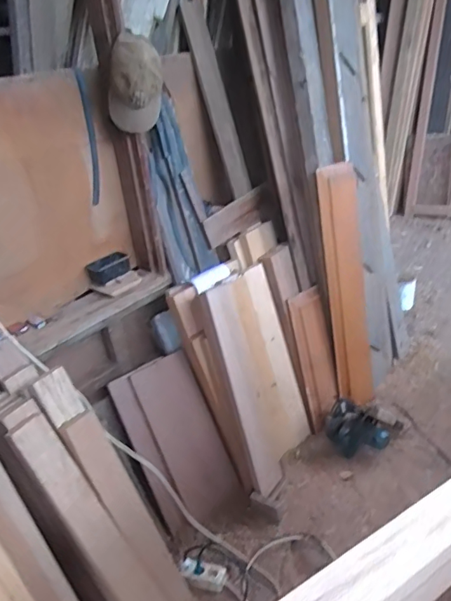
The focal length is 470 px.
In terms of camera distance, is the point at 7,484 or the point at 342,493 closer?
the point at 7,484

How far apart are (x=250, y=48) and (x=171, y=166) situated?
0.529m

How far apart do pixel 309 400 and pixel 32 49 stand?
1.545 m

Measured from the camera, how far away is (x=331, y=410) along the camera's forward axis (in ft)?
6.303

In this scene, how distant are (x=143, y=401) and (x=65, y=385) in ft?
1.528

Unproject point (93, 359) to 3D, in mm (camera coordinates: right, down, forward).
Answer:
(-464, 208, 1655)

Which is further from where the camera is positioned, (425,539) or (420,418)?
(420,418)

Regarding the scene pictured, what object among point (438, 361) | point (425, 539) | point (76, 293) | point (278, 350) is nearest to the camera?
point (425, 539)

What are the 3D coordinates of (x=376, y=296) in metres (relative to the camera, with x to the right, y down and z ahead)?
(0.693, -0.019, 2.161)

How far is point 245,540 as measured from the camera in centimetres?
155.5

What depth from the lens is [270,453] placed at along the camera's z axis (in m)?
1.786

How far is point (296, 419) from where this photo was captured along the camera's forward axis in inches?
73.54

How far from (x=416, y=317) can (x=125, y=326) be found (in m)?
1.672

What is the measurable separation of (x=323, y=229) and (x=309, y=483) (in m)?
0.961

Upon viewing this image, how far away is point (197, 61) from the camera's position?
171.7cm

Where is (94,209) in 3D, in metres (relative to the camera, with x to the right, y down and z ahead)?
(-0.444, -0.306, 1.598)

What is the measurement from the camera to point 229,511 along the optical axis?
1.667 metres

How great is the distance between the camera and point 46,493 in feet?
3.756

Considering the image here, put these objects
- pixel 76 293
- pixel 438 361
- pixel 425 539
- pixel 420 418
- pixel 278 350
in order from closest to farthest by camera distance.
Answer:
pixel 425 539
pixel 76 293
pixel 278 350
pixel 420 418
pixel 438 361

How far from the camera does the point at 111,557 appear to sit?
1188mm

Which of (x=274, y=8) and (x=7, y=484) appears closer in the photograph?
(x=7, y=484)

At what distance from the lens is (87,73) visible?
4.873 ft

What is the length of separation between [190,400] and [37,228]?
78.5 centimetres
